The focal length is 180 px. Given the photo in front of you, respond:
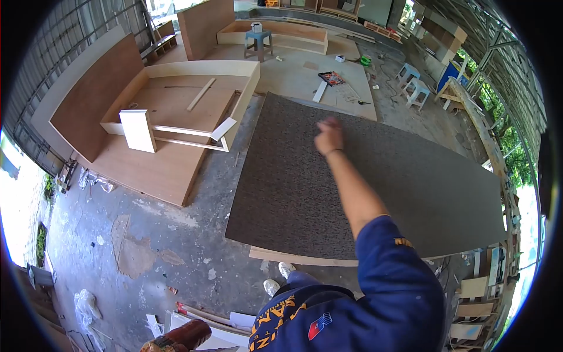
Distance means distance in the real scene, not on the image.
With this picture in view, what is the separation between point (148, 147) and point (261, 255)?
1.78 metres

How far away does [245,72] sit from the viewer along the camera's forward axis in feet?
6.21

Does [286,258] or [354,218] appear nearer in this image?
[354,218]

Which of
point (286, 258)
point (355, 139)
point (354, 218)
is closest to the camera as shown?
point (354, 218)

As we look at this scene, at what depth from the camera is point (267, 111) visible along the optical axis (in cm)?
55.8

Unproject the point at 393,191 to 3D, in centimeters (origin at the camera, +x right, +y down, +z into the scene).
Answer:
(38.5, 5.8, 50.4)

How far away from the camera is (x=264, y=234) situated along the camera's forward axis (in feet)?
1.27

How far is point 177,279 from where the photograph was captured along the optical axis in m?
1.16

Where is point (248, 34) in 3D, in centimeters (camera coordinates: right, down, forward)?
(-41.3, -206.9, 209.4)

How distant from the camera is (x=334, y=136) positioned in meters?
0.53

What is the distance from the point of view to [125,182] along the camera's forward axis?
59.94 inches

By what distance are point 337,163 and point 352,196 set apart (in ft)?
0.36

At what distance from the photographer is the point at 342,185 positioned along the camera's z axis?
41.1 centimetres

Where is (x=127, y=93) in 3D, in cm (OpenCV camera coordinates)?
(-227.9, -123.0, 184.5)

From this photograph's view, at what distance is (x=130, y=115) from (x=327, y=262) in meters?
2.00

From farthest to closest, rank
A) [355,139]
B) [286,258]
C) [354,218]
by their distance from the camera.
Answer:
[355,139]
[286,258]
[354,218]

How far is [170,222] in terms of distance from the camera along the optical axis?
1374 mm

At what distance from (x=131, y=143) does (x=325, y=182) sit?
6.807ft

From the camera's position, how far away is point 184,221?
4.595 feet

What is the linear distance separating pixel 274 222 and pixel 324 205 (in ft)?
0.48

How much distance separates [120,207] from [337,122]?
7.032 ft

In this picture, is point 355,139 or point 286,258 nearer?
point 286,258
